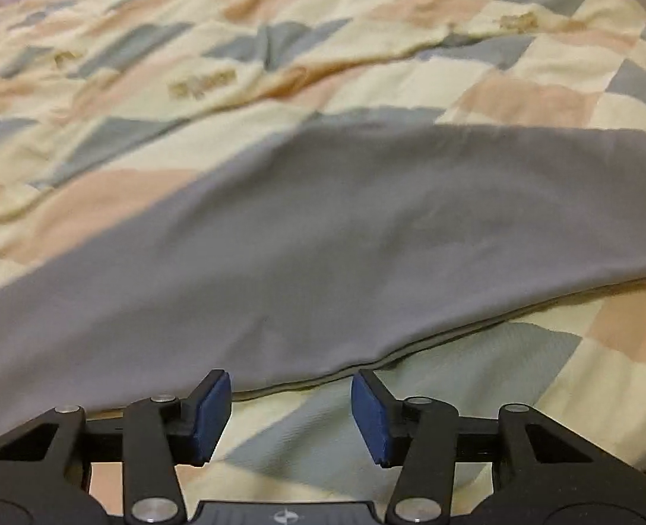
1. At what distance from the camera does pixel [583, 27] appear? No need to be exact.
Around 0.57 m.
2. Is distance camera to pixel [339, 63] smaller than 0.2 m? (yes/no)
No.
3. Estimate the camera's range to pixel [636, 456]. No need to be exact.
Around 0.24 m.
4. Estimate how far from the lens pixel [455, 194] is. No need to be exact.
Around 0.34 m.
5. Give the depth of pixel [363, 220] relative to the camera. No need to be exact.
Around 0.32 m.
